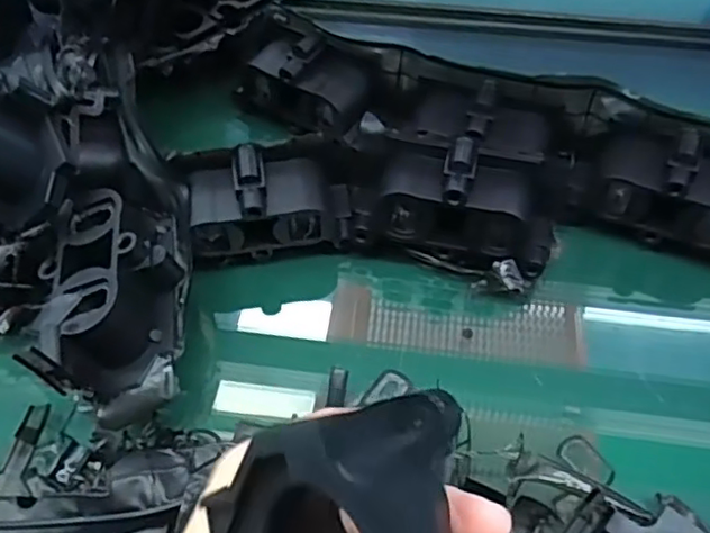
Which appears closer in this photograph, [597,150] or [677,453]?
[597,150]

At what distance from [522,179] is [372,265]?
9.3cm

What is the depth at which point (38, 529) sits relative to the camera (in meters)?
0.26

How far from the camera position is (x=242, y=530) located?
0.475 feet

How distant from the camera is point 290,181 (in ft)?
1.14

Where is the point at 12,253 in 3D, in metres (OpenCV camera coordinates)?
(-0.154, -0.006, 0.310)

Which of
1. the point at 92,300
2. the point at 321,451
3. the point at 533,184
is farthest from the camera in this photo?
the point at 533,184

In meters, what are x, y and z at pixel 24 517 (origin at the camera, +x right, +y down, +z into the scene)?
(-0.127, 0.096, 0.265)

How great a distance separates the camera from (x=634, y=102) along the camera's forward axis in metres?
0.35

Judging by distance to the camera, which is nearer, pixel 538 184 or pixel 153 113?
pixel 538 184

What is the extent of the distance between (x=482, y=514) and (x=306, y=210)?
206 mm

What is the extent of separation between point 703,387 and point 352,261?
0.43 m

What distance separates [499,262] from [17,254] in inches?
8.90

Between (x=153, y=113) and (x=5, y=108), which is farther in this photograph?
(x=153, y=113)

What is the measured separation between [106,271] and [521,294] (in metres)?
0.20

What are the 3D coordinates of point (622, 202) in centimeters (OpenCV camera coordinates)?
(13.8, -3.3, 35.6)

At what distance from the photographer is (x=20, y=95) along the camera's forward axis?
0.31 metres

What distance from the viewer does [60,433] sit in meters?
0.31

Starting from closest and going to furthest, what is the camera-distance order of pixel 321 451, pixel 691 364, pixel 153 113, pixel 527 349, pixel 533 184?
1. pixel 321 451
2. pixel 533 184
3. pixel 153 113
4. pixel 691 364
5. pixel 527 349

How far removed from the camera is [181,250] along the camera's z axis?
13.05 inches

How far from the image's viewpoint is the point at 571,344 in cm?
71.6

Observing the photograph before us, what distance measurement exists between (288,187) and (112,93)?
100 millimetres

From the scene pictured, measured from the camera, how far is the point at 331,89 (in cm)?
39.2
